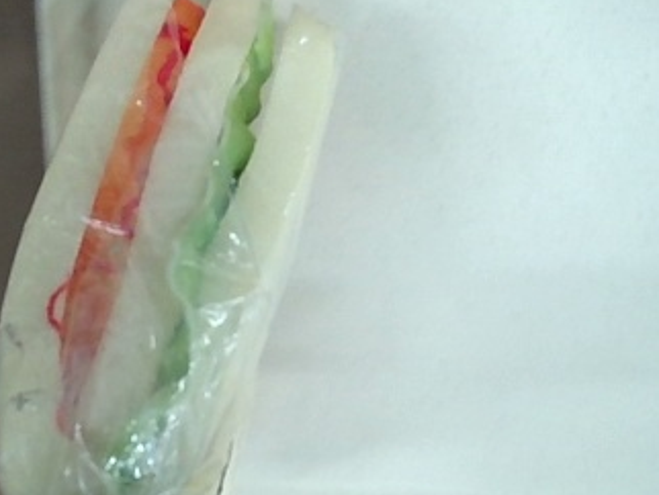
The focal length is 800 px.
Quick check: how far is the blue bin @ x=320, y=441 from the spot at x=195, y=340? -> I can't see the blue bin here.
Point to the sandwich. -> x=166, y=234
